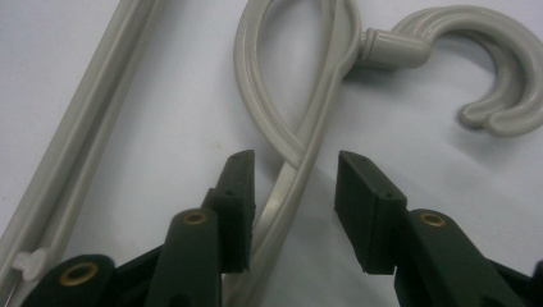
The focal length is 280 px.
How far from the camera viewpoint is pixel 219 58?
0.479ft

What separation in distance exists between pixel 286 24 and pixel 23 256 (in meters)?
0.150

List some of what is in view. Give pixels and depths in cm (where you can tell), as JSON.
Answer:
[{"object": "hook", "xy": [528, 104], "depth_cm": 11.5}, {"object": "hanger", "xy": [307, 128]}]

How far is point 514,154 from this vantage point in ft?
0.393

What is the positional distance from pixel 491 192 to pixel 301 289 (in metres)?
0.088

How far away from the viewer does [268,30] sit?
0.151 metres

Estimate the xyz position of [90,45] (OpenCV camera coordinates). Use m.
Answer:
(-0.101, -0.060, 0.154)

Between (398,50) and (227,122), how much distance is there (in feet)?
0.270

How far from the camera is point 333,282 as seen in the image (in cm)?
10.6

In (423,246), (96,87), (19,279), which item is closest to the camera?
(423,246)

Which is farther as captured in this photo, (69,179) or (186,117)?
(186,117)

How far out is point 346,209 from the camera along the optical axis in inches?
3.44

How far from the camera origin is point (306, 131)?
0.365ft

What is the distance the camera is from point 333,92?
11.3 centimetres

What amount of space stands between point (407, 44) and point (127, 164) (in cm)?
13.5

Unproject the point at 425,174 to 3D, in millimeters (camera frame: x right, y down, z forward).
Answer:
(66, 9, 119)

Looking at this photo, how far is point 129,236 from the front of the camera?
0.116 metres

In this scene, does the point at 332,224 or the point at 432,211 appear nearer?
the point at 432,211
